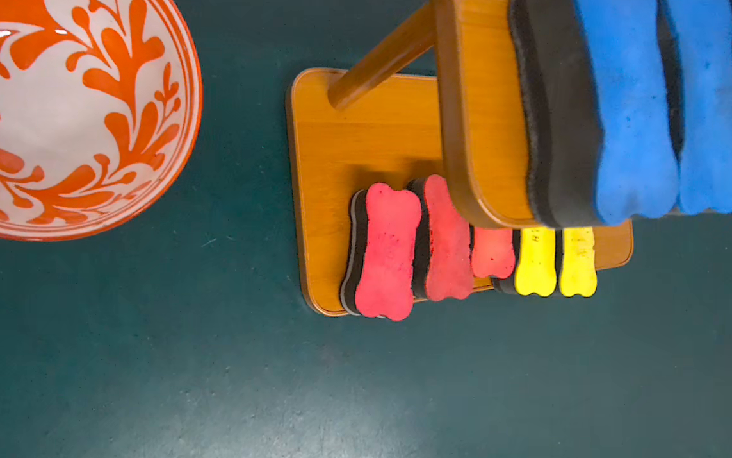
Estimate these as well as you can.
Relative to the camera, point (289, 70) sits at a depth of 255 millimeters.
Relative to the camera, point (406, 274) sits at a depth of 250 millimeters.
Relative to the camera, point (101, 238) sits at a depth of 198 millimeters.
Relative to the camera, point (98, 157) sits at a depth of 187 millimeters.
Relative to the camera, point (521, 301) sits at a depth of 334 millimeters.
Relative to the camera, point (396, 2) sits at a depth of 296 millimeters.
